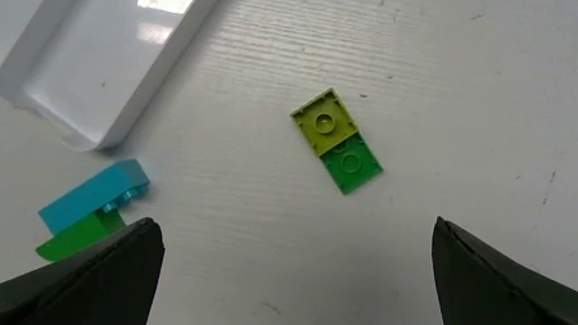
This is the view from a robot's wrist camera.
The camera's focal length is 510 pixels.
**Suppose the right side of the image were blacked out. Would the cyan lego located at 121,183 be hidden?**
No.

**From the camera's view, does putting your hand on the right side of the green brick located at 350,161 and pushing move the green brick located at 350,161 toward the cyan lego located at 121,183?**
Yes.

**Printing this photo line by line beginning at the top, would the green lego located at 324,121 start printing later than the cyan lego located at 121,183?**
No.

